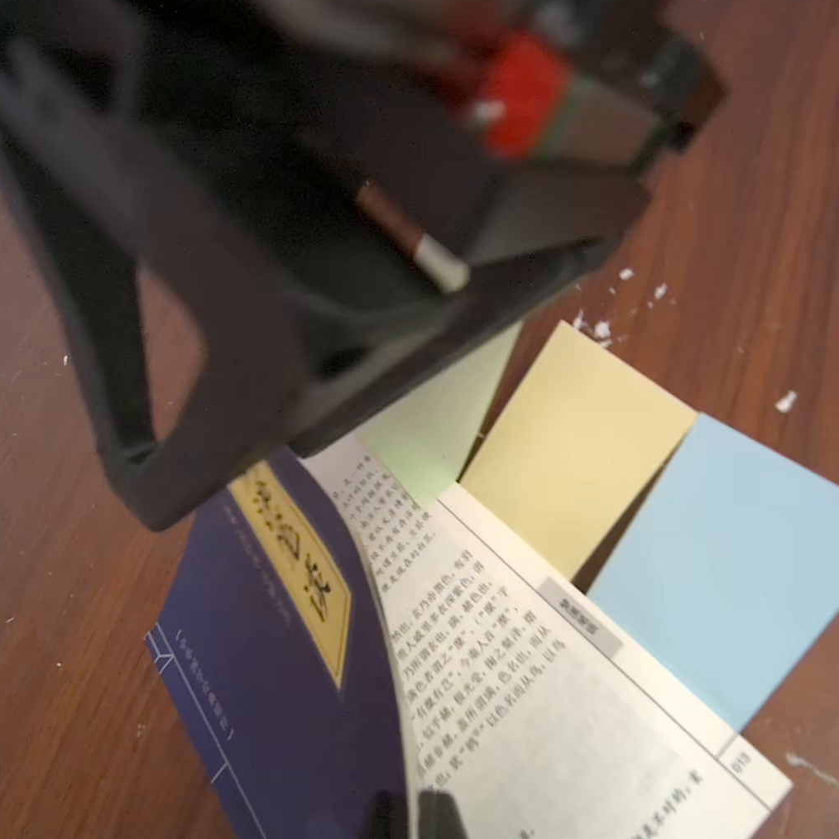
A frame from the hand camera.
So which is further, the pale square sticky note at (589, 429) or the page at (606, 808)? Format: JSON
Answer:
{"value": "pale square sticky note"}
